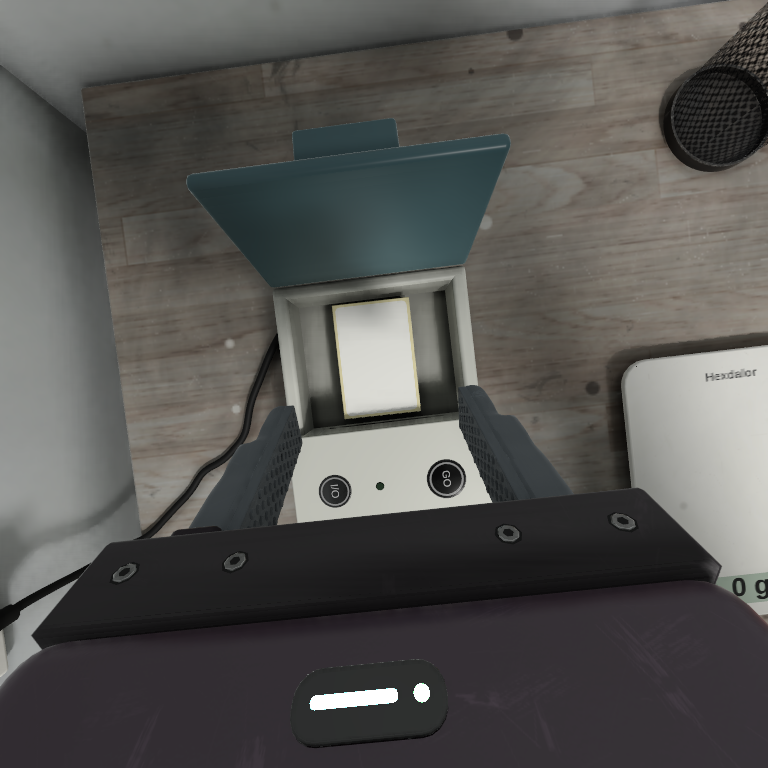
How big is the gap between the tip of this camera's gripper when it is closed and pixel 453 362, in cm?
13.1

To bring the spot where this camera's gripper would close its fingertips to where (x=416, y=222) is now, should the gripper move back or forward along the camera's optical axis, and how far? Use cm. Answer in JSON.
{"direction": "forward", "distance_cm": 2.5}

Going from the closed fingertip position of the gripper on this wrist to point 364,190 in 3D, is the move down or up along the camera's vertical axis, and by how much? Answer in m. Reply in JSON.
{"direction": "up", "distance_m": 0.098}

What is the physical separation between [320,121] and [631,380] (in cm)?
33.8

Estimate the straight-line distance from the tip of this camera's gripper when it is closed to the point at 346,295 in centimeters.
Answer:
12.3

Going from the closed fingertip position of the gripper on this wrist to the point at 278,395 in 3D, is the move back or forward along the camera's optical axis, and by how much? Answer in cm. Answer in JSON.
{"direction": "forward", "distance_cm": 15.7}

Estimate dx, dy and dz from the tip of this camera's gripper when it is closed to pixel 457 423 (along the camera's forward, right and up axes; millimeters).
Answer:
(77, 51, -12)

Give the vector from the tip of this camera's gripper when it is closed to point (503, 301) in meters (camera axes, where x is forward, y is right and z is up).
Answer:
(0.152, 0.105, 0.085)

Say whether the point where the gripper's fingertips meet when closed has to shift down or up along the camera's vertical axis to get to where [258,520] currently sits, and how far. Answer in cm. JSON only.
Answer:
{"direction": "down", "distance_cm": 2.6}

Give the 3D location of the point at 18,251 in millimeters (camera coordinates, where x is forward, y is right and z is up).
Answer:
(287, -286, 104)

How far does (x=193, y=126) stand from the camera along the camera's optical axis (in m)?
0.32

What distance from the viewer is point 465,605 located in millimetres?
56

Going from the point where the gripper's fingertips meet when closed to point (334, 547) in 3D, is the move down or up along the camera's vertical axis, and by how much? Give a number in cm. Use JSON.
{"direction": "down", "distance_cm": 1.6}

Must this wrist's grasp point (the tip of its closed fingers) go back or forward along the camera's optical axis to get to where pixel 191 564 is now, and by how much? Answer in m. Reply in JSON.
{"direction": "back", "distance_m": 0.095}

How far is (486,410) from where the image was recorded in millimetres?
136

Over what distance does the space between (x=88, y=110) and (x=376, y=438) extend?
37.7 cm

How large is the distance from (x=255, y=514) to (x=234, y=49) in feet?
1.24

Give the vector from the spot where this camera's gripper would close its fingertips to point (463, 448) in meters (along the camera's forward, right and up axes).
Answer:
(0.078, 0.055, -0.028)

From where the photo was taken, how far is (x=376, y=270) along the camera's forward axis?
0.24 meters

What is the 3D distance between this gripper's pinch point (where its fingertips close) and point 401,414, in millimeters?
119
